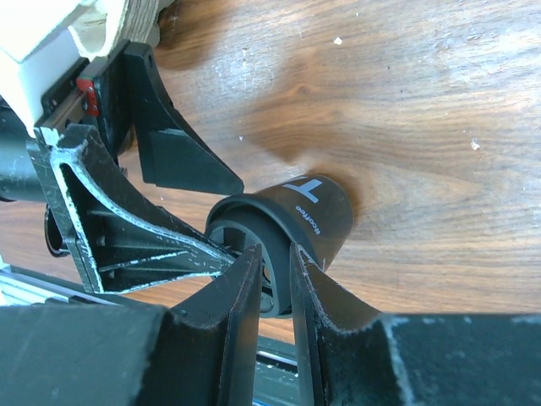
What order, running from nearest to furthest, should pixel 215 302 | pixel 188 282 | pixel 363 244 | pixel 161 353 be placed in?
pixel 161 353 → pixel 215 302 → pixel 363 244 → pixel 188 282

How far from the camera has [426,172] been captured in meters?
0.241

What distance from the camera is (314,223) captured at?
0.205m

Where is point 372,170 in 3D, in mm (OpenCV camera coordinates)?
(74, -30, 260)

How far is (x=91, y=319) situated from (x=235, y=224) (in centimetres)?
16.0

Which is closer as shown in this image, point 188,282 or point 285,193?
point 285,193

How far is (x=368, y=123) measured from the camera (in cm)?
25.0

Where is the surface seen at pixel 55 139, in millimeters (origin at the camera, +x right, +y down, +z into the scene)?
(-93, -29, 138)

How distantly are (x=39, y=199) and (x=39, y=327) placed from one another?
6.95 inches

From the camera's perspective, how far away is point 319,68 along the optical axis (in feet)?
0.841

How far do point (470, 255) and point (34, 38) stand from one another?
0.923ft

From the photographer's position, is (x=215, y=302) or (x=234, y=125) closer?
(x=215, y=302)

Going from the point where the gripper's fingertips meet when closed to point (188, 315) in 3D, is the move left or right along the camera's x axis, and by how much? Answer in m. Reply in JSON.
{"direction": "left", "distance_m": 0.017}

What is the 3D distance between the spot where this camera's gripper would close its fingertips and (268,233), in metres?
0.038

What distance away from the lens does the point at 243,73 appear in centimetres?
28.8

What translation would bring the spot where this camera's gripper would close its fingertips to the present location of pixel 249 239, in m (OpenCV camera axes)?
(-0.014, 0.000, 0.042)

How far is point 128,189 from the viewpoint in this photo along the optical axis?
15.6 centimetres

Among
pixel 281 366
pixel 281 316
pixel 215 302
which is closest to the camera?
pixel 215 302

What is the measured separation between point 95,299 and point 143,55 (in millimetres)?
466

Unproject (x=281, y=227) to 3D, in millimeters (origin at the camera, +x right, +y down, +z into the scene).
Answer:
(2, 11, 190)

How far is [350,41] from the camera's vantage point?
24.0 centimetres

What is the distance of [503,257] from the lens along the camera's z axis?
0.766 feet

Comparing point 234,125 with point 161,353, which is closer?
point 161,353

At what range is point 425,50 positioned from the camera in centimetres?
21.9

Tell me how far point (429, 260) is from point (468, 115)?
11.1 cm

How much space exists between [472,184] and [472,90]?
0.207 ft

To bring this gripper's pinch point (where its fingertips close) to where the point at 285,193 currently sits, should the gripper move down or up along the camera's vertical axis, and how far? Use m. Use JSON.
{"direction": "up", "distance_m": 0.028}
